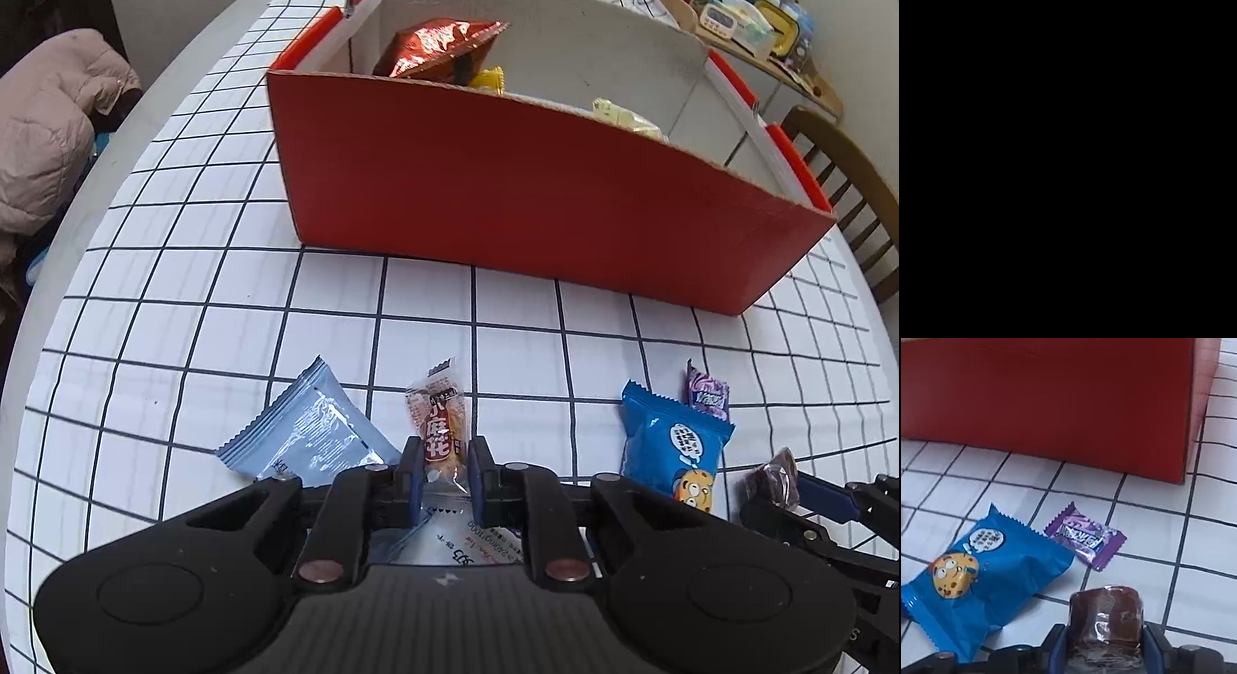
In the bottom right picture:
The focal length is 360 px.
Not the length, the width: how wide is the blue biscuit packet near column 985, row 582? Use millimetres.
50
What's the distance to the small purple candy bar near column 1086, row 537 from the camera position? Use millimetres.
203
